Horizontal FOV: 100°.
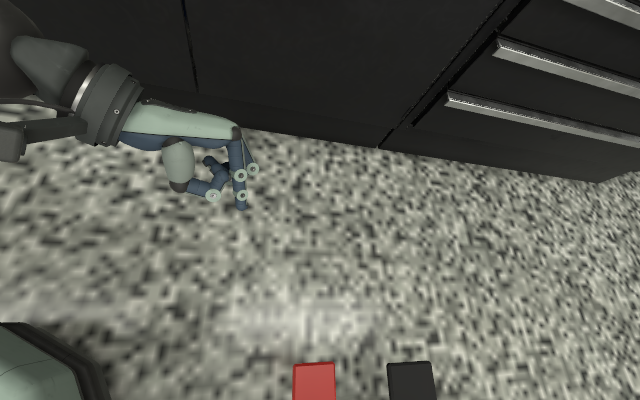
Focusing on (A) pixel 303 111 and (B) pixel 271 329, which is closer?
(B) pixel 271 329

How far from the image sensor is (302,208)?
0.801 m

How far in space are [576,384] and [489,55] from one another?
1.000 meters

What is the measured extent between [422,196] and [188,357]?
0.820 meters

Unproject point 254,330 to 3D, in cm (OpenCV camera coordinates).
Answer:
(-15.6, 31.1, 64.3)

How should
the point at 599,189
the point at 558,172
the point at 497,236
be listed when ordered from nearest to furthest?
the point at 497,236, the point at 558,172, the point at 599,189

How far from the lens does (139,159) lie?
2.379 ft

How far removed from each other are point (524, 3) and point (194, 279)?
0.898 meters

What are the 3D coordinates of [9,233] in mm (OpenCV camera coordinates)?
(-674, 73, 586)

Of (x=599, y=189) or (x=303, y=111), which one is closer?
(x=303, y=111)

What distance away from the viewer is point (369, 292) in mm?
757

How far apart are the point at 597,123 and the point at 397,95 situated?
655 millimetres

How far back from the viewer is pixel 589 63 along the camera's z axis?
2.061ft

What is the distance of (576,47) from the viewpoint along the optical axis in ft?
1.913

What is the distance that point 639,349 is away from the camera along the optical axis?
3.107 feet

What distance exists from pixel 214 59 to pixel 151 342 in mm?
629

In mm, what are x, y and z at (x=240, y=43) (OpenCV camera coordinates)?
(-165, -324, 558)

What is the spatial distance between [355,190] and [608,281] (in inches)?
41.84

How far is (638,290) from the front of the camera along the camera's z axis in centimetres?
106.3

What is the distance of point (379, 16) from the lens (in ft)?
1.684

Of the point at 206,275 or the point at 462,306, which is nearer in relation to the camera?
the point at 206,275

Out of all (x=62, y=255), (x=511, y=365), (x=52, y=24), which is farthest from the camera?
(x=511, y=365)

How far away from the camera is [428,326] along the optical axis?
766 mm
